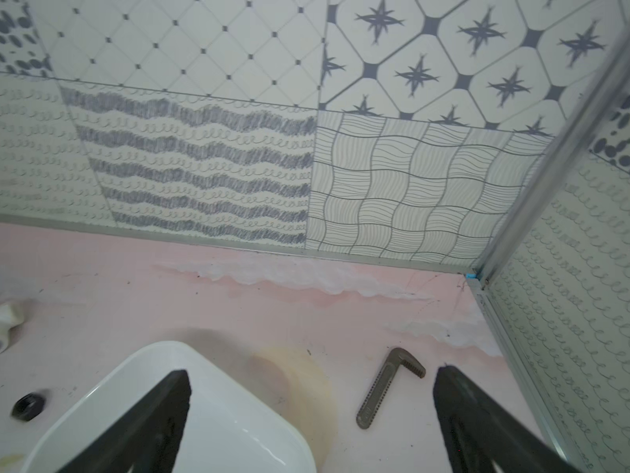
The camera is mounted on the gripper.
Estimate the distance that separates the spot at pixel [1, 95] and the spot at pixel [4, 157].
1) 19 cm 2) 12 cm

2)

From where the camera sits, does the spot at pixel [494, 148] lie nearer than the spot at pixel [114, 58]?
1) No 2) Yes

1)

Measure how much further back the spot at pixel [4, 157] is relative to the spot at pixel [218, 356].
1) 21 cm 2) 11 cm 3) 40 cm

2)

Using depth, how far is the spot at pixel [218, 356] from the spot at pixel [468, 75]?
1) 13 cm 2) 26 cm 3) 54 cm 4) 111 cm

3)

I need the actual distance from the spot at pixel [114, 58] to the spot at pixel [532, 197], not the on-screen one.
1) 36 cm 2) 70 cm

2)

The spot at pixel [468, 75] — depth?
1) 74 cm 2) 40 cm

2)

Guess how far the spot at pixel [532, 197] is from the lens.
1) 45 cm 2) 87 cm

1)

